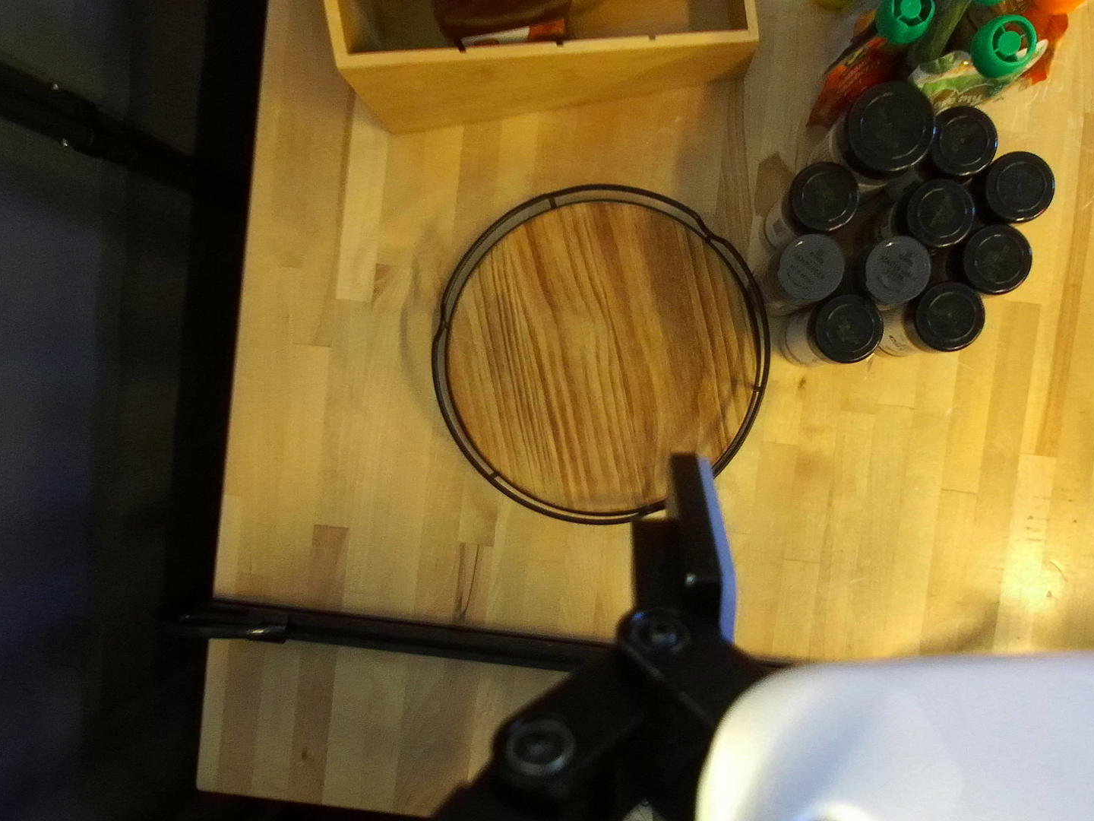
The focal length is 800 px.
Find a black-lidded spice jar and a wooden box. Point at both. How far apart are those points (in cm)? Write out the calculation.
Black-lidded spice jar: at (835, 329), depth ≈ 49.9 cm
Wooden box: at (647, 46), depth ≈ 51.6 cm
Difference in the image plane ≈ 21.9 cm
Depth difference = 51.6 - 49.9 = 1.7 cm
Distance = sqrt(difference in the image plane^2 + depth difference^2) = sqrt(21.9^2 + 1.7^2) = 22.0 cm
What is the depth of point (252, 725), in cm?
63.2
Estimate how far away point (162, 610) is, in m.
0.59
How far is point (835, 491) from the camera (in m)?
0.61
